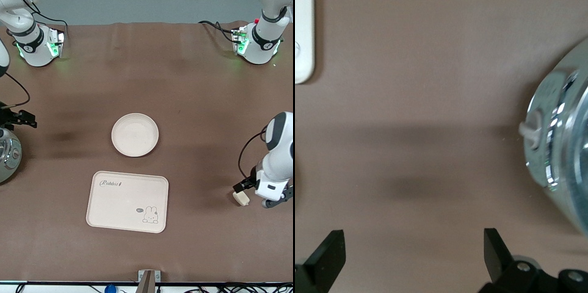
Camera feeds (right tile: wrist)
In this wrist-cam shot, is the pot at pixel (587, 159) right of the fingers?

Yes.

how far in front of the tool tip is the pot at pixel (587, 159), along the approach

2.3 centimetres.

